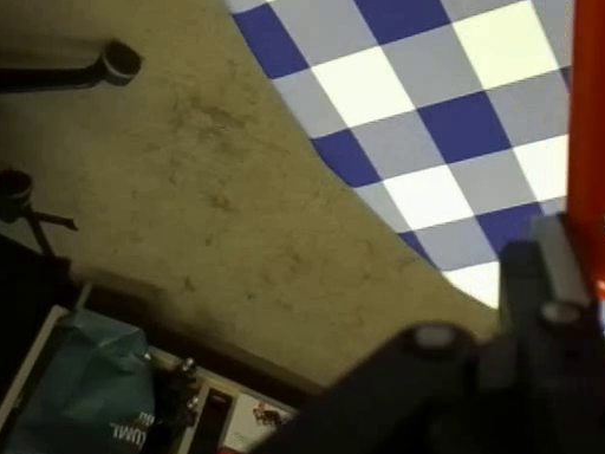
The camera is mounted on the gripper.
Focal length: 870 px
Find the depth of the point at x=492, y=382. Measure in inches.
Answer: From the viewpoint of this photo, the point at x=492, y=382 is 4.7in away.
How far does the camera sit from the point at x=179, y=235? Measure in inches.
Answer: The point at x=179, y=235 appears at a camera distance of 72.9in.
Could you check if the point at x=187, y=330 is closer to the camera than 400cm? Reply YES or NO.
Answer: YES.
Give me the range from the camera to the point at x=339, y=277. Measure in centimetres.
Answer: Relative to the camera, the point at x=339, y=277 sits at a depth of 183.1cm.
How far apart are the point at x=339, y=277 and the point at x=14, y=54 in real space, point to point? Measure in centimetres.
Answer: The distance of the point at x=339, y=277 from the point at x=14, y=54 is about 73.7cm.
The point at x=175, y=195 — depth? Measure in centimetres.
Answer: From the lens, the point at x=175, y=195 is about 176.1cm away.
